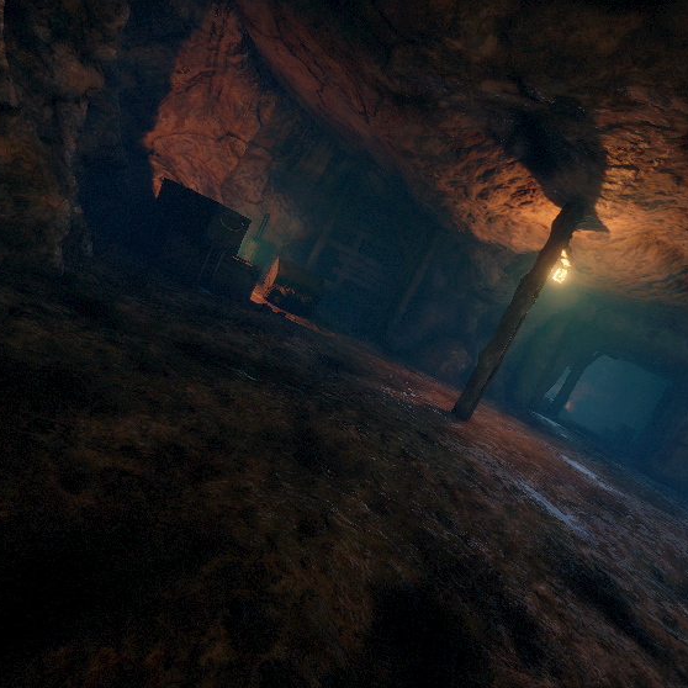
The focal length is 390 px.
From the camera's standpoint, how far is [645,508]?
735 cm

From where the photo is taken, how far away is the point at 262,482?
8.63 feet

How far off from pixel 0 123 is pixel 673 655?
297 inches

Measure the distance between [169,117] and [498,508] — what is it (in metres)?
11.4

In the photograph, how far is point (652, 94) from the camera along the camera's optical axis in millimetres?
4074

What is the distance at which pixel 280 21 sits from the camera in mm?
7270

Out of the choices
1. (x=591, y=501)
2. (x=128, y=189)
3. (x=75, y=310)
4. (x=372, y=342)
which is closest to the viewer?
(x=75, y=310)

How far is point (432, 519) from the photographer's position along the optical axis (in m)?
3.18

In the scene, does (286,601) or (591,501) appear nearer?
(286,601)

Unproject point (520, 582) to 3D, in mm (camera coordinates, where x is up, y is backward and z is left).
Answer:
(-1798, -2878, -1334)

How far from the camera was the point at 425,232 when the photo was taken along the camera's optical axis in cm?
1312

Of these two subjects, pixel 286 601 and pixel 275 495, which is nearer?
pixel 286 601

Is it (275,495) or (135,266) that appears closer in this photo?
(275,495)

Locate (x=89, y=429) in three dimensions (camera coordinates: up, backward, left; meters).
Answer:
(-0.51, -2.41, 1.52)

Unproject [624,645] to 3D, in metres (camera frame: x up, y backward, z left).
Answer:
(-2.16, -2.70, -2.01)

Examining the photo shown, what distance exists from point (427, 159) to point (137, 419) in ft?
25.2

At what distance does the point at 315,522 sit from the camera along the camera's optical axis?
2324 millimetres

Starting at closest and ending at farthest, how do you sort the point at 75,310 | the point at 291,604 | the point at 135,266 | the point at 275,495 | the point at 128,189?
the point at 291,604
the point at 275,495
the point at 75,310
the point at 135,266
the point at 128,189

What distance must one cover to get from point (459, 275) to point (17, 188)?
1272 centimetres

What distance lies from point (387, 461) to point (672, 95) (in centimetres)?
472

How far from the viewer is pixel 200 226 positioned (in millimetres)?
8368

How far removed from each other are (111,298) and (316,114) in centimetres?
887

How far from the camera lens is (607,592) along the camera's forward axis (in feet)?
11.3
